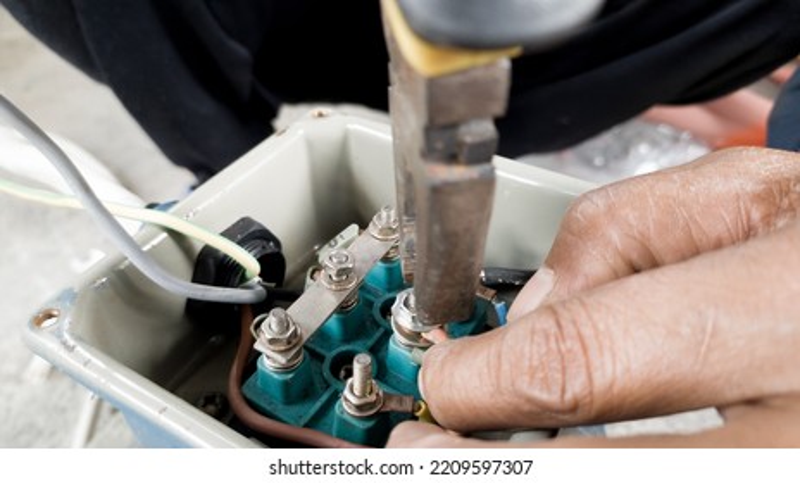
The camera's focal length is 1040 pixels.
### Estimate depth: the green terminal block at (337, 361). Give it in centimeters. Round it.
26 centimeters.

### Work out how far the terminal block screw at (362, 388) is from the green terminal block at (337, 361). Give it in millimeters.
26 millimeters.

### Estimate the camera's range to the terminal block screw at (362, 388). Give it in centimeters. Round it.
24 centimeters.

